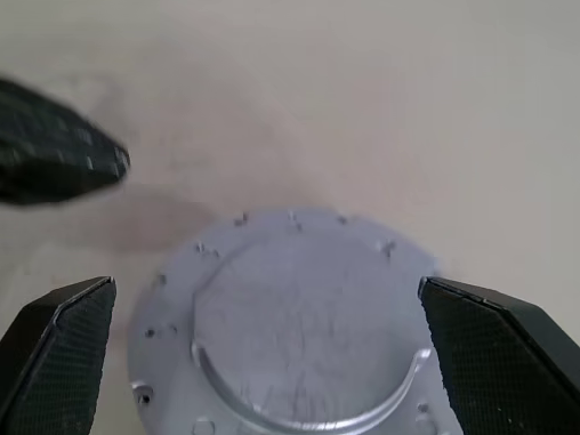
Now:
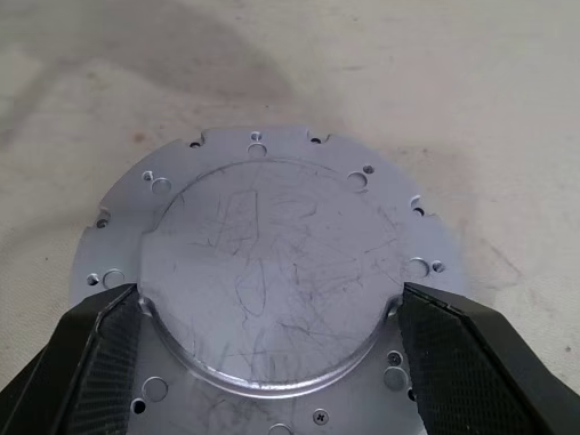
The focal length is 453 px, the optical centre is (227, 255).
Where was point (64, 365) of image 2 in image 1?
on the gripper
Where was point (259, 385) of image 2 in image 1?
moved
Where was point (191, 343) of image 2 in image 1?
moved
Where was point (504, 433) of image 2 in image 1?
on the gripper
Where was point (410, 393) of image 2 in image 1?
on the gripper
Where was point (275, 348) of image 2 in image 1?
moved
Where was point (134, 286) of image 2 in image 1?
on the gripper
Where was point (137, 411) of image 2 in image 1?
on the gripper
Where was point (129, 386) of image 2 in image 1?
on the gripper
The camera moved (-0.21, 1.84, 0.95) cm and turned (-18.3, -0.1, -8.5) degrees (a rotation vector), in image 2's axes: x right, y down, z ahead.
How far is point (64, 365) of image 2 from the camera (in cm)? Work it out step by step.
Same point in image 1: it moves with the camera, so can't triangulate
Depth ≈ 6.7 cm
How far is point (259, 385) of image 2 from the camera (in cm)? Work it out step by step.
Same point in image 1: it moved, so can't triangulate
Depth ≈ 9.0 cm
